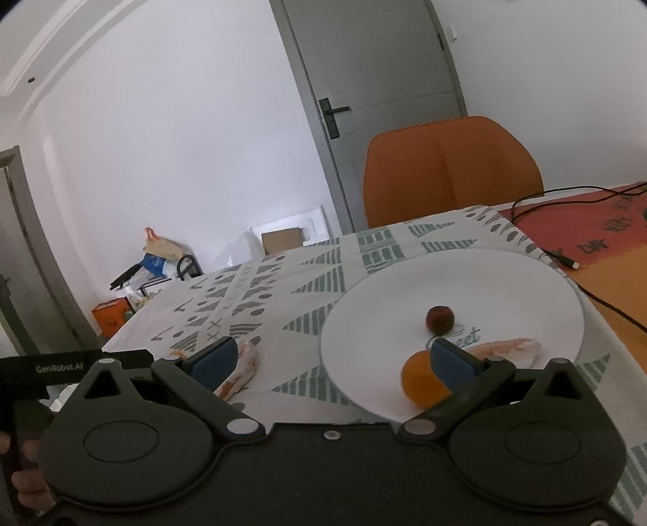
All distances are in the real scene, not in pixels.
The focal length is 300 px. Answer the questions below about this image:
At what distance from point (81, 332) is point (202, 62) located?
2.445m

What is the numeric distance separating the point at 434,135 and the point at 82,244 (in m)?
2.673

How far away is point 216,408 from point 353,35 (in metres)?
1.798

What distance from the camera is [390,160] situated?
0.704m

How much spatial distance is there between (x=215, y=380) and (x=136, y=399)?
4.8 cm

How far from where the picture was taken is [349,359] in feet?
0.720

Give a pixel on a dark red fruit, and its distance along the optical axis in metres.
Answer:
[440, 319], 0.235 metres

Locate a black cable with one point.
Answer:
[609, 307]

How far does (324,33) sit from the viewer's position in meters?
1.291

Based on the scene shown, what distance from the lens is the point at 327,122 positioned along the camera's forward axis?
1.515 meters

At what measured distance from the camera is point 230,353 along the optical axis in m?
0.118

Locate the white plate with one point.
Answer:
(485, 283)

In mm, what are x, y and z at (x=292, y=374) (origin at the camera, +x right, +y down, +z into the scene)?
(-37, 95, 257)

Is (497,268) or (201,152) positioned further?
(201,152)

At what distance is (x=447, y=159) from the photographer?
0.718m

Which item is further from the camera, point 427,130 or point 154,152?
point 154,152

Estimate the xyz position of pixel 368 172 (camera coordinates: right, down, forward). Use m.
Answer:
(0.085, -0.228, 0.697)

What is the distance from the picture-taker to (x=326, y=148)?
157.4 centimetres

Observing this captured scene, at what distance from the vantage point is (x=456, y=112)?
4.712 feet

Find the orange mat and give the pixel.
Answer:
(615,259)

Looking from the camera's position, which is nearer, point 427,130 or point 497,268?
point 497,268
